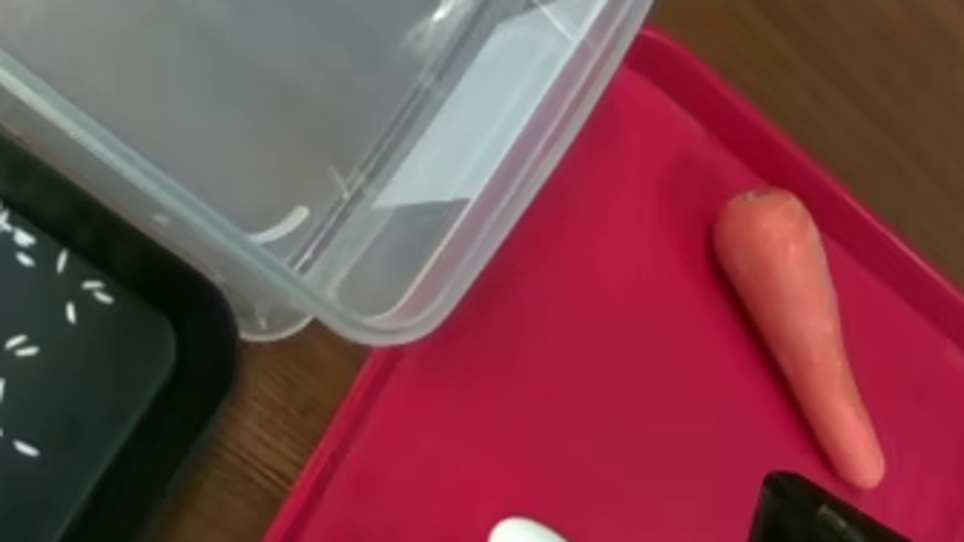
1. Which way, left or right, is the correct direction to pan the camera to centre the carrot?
right
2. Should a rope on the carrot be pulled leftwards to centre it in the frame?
yes
